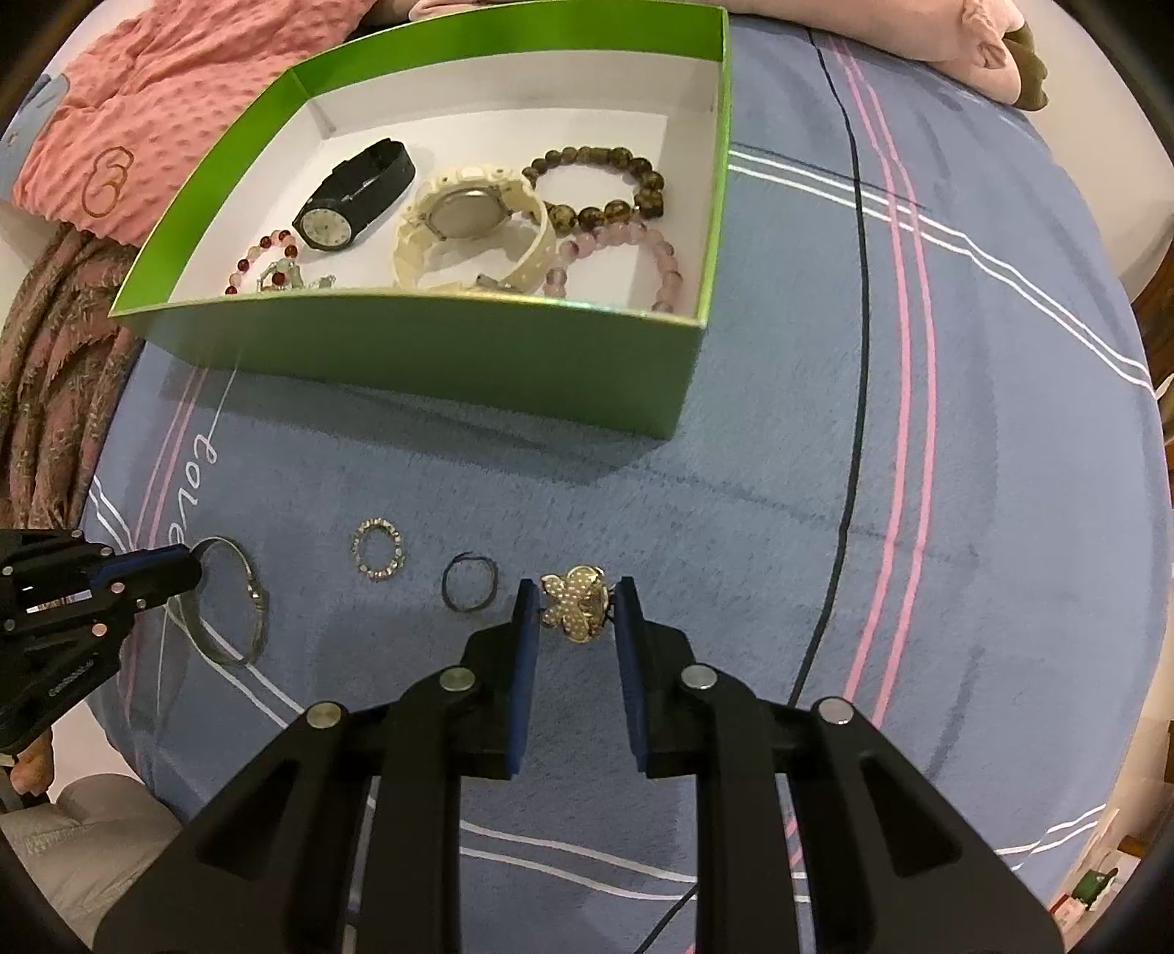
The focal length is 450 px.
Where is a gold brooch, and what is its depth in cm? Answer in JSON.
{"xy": [580, 594], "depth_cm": 12.4}
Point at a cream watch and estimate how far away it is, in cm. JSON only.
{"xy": [470, 200], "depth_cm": 14.9}
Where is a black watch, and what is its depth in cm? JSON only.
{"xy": [323, 227], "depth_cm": 17.2}
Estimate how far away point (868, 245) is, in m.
0.160
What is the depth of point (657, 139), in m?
0.182
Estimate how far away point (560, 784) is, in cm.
13.1
